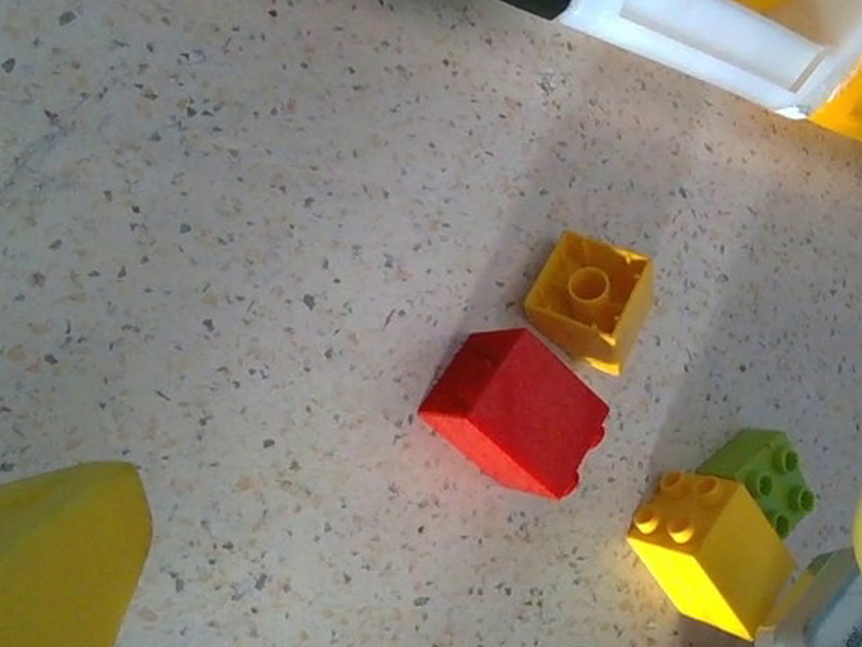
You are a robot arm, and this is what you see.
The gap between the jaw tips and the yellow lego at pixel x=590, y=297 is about 6 inches.
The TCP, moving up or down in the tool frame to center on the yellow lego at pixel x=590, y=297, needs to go 2 inches down.
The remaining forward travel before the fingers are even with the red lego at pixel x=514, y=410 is 3 inches.
